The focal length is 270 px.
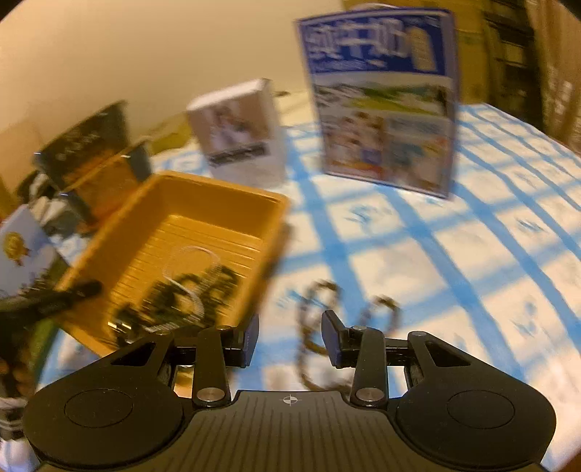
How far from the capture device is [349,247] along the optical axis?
0.33 metres

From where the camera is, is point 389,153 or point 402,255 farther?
point 389,153

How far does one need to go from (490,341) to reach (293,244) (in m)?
0.27

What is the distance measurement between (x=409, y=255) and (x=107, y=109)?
0.49 meters

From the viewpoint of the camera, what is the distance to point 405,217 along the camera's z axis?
34.9 centimetres

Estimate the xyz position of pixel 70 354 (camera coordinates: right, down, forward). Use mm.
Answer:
(-339, 160, 295)

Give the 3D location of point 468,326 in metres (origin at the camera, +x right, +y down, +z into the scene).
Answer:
(0.174, 0.073, 0.215)

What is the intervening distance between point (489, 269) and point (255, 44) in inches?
47.10

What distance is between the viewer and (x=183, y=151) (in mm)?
774

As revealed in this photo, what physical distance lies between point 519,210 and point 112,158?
0.65 m

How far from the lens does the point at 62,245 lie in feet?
1.88

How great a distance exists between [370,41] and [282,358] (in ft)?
1.30

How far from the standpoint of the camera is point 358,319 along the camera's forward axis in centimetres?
25.7

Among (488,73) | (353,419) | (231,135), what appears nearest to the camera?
(353,419)

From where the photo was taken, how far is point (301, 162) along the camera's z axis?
21.08 inches

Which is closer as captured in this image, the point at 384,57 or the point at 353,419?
the point at 353,419

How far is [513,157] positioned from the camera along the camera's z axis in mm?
408

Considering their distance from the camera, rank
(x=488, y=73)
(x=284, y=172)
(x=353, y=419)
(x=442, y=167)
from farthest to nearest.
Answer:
(x=488, y=73), (x=284, y=172), (x=442, y=167), (x=353, y=419)

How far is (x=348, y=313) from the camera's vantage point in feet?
0.87

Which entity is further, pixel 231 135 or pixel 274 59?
pixel 274 59

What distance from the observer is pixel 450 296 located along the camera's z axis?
9.68 inches

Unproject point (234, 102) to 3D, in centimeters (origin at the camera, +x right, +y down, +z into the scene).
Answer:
(-8.7, -23.5, 37.8)

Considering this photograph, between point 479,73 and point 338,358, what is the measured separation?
1.02 meters
